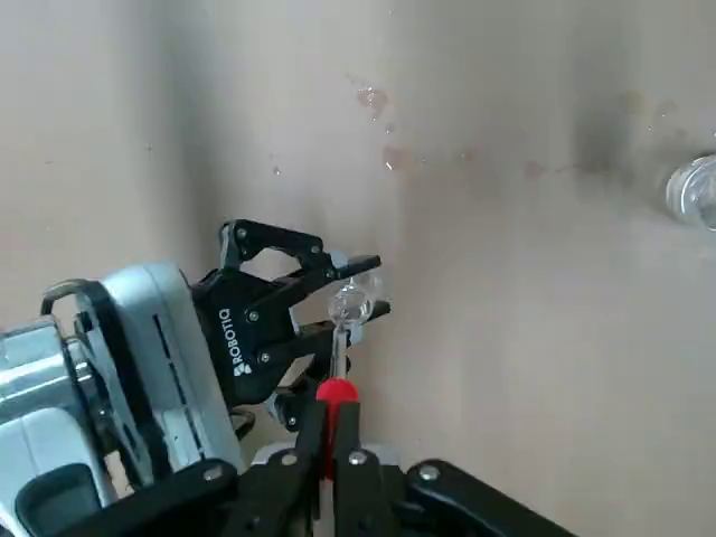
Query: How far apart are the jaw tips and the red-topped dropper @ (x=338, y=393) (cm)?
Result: That's about 1.2 centimeters.
